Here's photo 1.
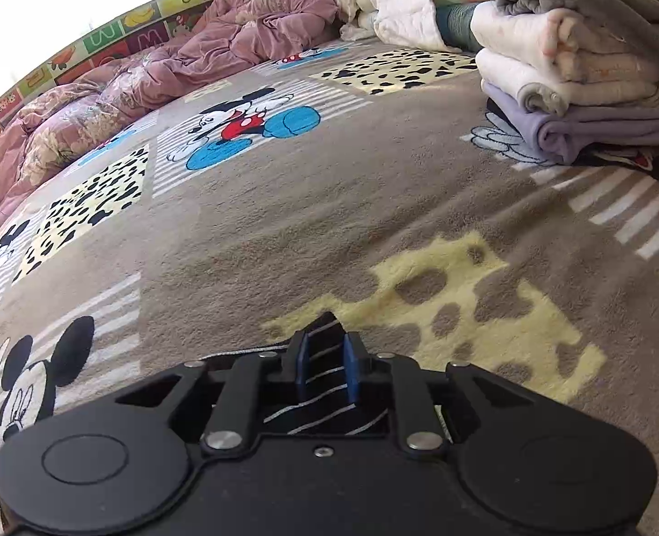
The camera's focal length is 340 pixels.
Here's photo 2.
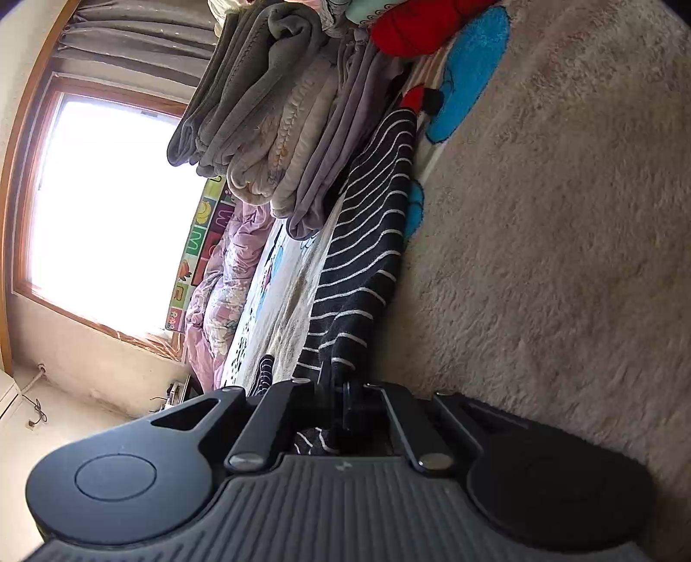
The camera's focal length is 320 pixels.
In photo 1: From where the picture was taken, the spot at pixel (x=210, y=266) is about 0.23 m away.
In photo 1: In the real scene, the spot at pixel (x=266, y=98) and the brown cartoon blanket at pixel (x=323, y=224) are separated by 0.42 m, point to point.
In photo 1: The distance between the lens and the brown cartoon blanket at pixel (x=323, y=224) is 0.23 m.
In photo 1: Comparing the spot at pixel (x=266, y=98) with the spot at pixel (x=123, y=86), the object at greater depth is the spot at pixel (x=123, y=86).
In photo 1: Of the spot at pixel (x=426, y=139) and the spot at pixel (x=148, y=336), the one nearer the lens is the spot at pixel (x=148, y=336).
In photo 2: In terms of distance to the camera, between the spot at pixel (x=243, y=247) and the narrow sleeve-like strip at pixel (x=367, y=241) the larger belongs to the spot at pixel (x=243, y=247).
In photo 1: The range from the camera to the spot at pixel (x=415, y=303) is 0.17 m.
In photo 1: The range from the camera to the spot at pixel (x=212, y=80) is 0.89 m.
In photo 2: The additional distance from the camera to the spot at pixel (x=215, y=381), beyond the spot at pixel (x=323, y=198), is 1.20 m.
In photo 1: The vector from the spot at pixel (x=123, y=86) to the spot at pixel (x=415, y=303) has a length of 1.16 m.
